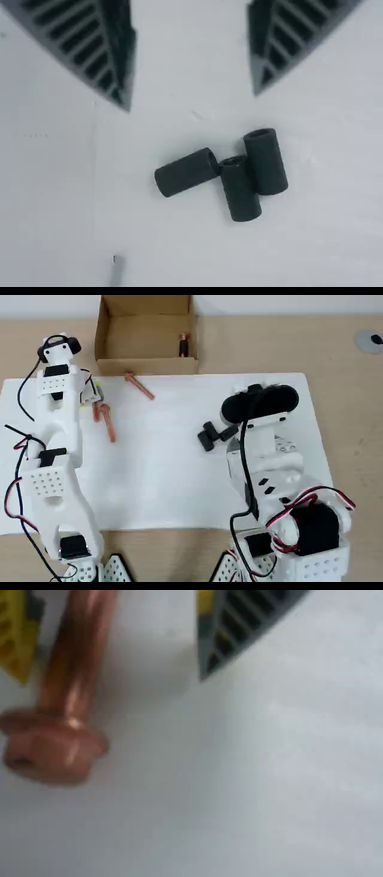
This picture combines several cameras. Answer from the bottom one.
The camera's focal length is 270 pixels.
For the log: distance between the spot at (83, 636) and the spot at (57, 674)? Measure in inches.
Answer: 0.7 inches
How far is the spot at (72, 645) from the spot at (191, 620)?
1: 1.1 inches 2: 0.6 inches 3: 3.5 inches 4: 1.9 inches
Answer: 4
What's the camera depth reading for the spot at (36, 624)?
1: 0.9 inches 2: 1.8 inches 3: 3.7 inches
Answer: 3
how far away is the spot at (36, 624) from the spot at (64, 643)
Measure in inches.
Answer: 0.4 inches
